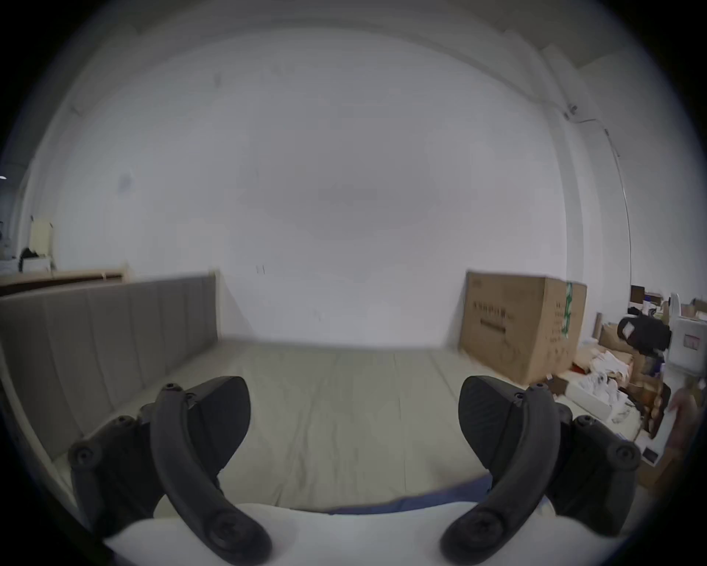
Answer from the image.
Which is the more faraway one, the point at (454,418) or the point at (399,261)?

point at (399,261)

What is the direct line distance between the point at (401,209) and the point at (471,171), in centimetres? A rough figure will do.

63

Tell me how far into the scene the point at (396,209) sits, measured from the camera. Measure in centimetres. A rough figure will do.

114

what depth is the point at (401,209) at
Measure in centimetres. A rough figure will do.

114

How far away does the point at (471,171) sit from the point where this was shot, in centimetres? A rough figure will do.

116

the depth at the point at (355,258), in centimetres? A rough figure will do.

114

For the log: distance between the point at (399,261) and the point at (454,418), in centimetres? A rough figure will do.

86

